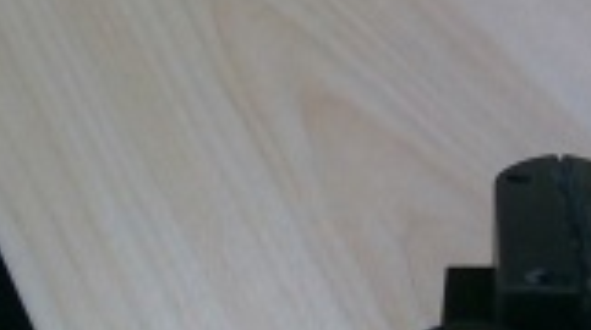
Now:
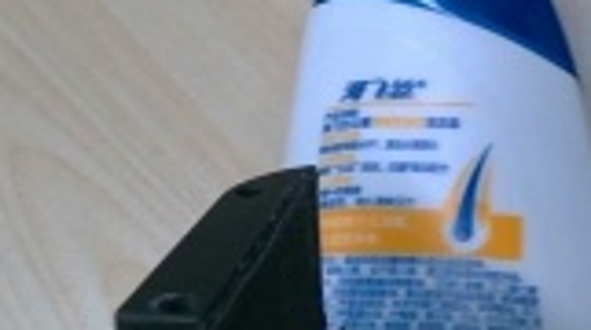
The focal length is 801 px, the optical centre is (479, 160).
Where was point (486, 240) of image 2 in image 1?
moved
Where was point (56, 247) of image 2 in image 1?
[257, 80]
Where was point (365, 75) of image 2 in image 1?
moved
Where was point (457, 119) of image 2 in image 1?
moved
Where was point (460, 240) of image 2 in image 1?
moved
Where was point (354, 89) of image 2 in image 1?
moved
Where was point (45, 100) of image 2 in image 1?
out of view
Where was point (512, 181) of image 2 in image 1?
moved
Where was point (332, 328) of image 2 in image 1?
moved
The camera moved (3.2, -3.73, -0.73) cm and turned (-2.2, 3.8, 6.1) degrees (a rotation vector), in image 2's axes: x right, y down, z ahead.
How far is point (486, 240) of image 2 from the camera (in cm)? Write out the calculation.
Match in image 1: it moved, so can't triangulate
Depth ≈ 12.3 cm
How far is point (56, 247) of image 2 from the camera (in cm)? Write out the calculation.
Match in image 1: (257, 80)
Lens distortion: small
Without the rotation = (257, 80) rotated by (2.2, -3.8, -6.1) degrees = (189, 74)
Disparity in y = 74 - 247 = -173 px
Pixels from centre = 74 - 160 = -86 px
Depth = (focal length · move down - pixels from centre · move ahead) / disparity = (801 · (-3.73) - (-86) · (-0.73)) / (-173) = (-2987.73 - 62.78) / (-173) = -3050.51 / (-173) = 17.6 cm
